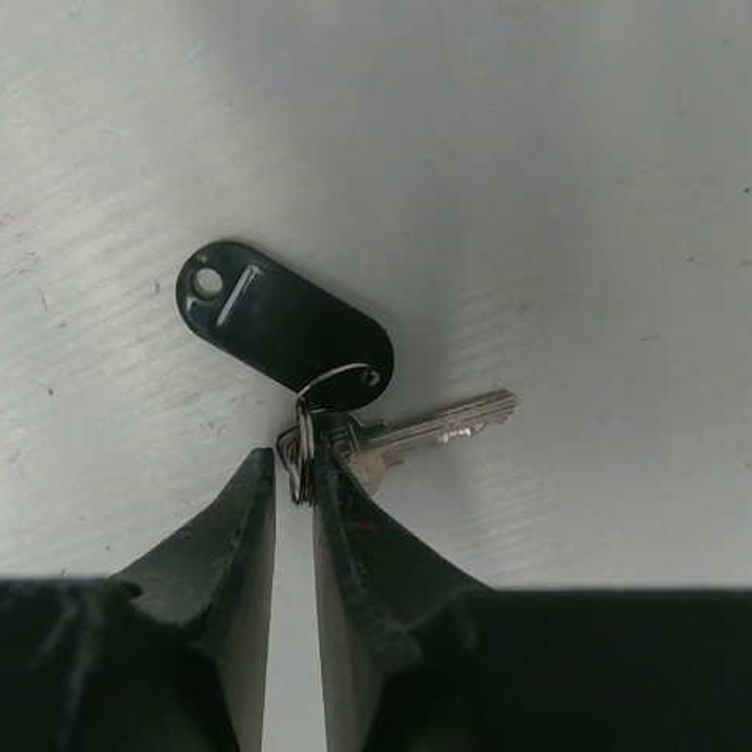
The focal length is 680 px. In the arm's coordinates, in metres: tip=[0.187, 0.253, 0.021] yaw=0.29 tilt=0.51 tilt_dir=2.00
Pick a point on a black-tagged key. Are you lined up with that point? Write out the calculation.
Black-tagged key: at (254, 309)
Spot straight below the gripper: (293, 456)
Offset right in the image ≈ -0.008 m
Offset up in the image ≈ 0.035 m
Image right, in the arm's axes = (cos(yaw), sin(yaw)) = (cos(0.29), sin(0.29)) = (0.958, 0.286)
Image up, in the arm's axes = (-sin(yaw), cos(yaw)) = (-0.286, 0.958)
Move = offset right · image right + offset up · image up = -0.008 · (0.958, 0.286) + 0.035 · (-0.286, 0.958) = (-0.018, 0.031) m
Goal = tip + move = (0.187, 0.253) + (-0.018, 0.031) = (0.169, 0.284) m
Distance to move = √((-0.018)² + 0.031²) = 0.036 m
Lined up (within 0.02 m)? 0.036 ≥ 0.02, so no
